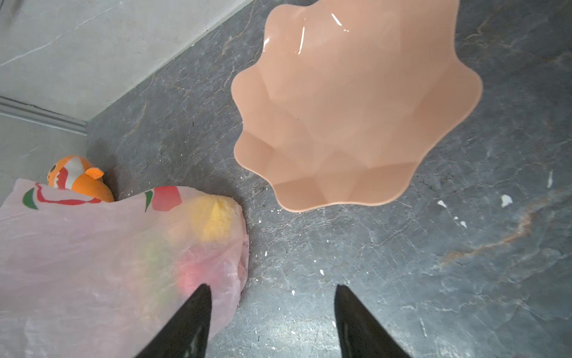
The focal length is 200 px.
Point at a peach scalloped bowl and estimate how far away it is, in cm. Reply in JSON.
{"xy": [358, 87], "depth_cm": 25.7}
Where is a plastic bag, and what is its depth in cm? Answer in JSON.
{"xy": [102, 266], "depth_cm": 19.0}
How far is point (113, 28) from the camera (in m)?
0.418
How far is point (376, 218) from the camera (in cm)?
23.7
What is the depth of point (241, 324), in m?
0.309
